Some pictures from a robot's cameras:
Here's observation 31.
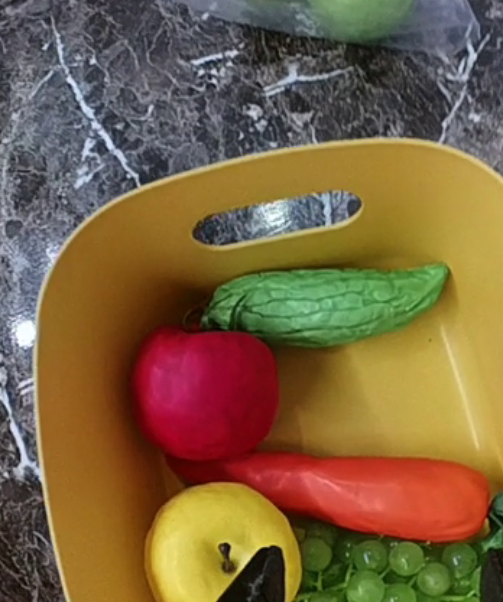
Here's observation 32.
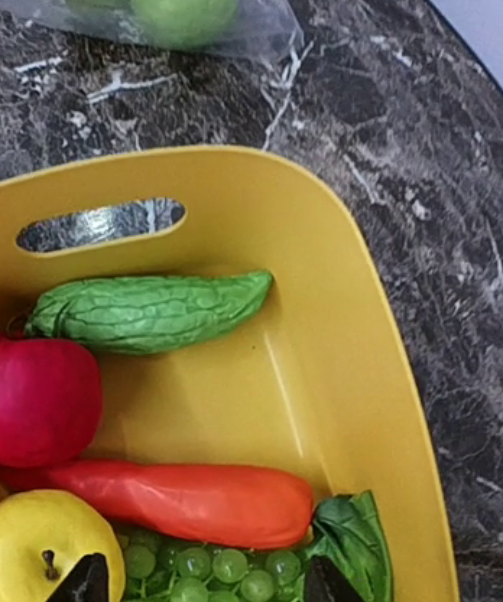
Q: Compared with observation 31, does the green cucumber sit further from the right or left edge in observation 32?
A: right
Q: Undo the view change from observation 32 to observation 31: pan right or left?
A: right
